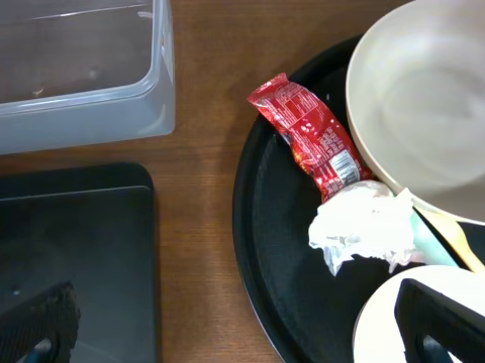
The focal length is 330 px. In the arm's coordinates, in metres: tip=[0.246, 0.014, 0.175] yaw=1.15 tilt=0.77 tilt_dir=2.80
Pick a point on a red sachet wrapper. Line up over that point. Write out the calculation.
Red sachet wrapper: at (295, 111)
Where the gripper would land: (253, 291)
Gap right in the image ≈ 0.036 m
Gap up in the image ≈ 0.143 m
Image right, in the arm's axes = (cos(yaw), sin(yaw)) = (cos(1.15), sin(1.15)) = (0.408, 0.913)
Image up, in the arm's axes = (-sin(yaw), cos(yaw)) = (-0.913, 0.408)
Move = gap right × image right + gap up × image up = 0.036 × (0.408, 0.913) + 0.143 × (-0.913, 0.408) = (-0.116, 0.091) m
New position = tip + move = (0.246, 0.014) + (-0.116, 0.091) = (0.130, 0.105) m
Distance to move = √((-0.116)² + 0.091²) = 0.147 m
Already lined up (within 0.02 m)? 0.147 ≥ 0.02, so no
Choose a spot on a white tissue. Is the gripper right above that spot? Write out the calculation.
White tissue: at (361, 226)
Where the gripper would land: (253, 291)
Gap right in the image ≈ 0.081 m
Gap up in the image ≈ 0.047 m
Image right, in the arm's axes = (cos(yaw), sin(yaw)) = (cos(1.15), sin(1.15)) = (0.408, 0.913)
Image up, in the arm's axes = (-sin(yaw), cos(yaw)) = (-0.913, 0.408)
Move = gap right × image right + gap up × image up = 0.081 × (0.408, 0.913) + 0.047 × (-0.913, 0.408) = (-0.010, 0.093) m
New position = tip + move = (0.246, 0.014) + (-0.010, 0.093) = (0.236, 0.107) m
Distance to move = √((-0.010)² + 0.093²) = 0.094 m
Lined up (within 0.02 m)? 0.094 ≥ 0.02, so no
